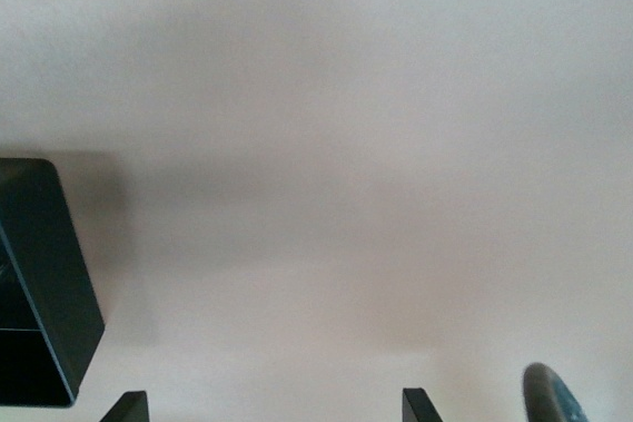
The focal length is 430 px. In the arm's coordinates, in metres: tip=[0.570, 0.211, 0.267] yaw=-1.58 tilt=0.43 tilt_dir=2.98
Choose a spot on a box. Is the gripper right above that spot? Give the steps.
Box: pixel (11, 293)
Where the gripper would land: (309, 151)
Error right in the image ≈ -0.328 m
Error up in the image ≈ -0.159 m
Image right, in the arm's axes = (cos(yaw), sin(yaw)) = (cos(-1.58), sin(-1.58)) = (-0.009, -1.000)
Image up, in the arm's axes = (-sin(yaw), cos(yaw)) = (1.000, -0.009)
Move = error right * image right + error up * image up = -0.328 * (-0.009, -1.000) + (-0.159) * (1.000, -0.009) = (-0.156, 0.329) m
Goal = tip + move = (0.570, 0.211) + (-0.156, 0.329) = (0.414, 0.540) m
Length of the move = sqrt((-0.156)^2 + 0.329^2) = 0.364 m
Lined up (within 0.02 m)? 0.364 >= 0.02, so no
